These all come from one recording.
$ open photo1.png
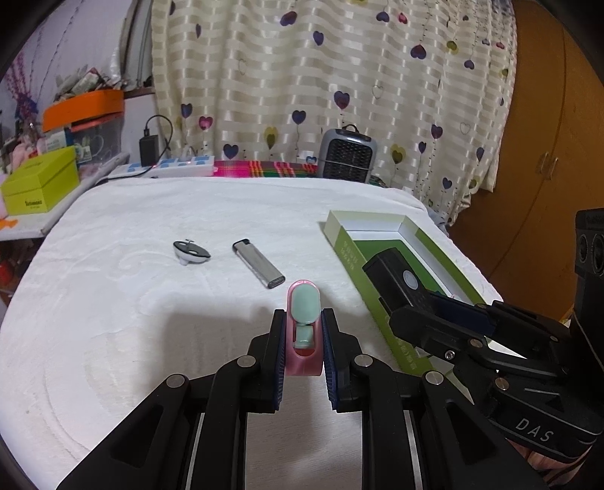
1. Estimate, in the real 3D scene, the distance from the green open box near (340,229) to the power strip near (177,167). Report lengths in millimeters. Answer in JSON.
{"estimate_mm": 366}
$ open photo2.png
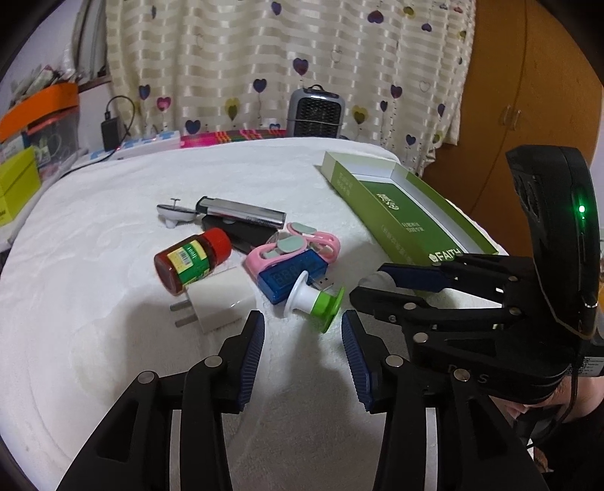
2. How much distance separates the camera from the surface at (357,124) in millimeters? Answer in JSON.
{"estimate_mm": 779}
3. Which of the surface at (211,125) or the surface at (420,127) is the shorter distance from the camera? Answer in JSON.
{"estimate": "surface at (211,125)"}
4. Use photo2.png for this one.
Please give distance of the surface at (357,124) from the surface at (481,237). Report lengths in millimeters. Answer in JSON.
{"estimate_mm": 723}
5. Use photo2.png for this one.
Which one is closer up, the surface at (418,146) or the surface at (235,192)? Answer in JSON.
{"estimate": "surface at (235,192)"}
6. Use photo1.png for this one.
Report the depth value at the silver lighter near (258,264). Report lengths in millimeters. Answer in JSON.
{"estimate_mm": 247}
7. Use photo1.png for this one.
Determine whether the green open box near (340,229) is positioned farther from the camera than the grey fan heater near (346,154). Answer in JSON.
{"estimate": false}
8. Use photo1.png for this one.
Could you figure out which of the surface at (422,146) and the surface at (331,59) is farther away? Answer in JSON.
{"estimate": "surface at (422,146)"}
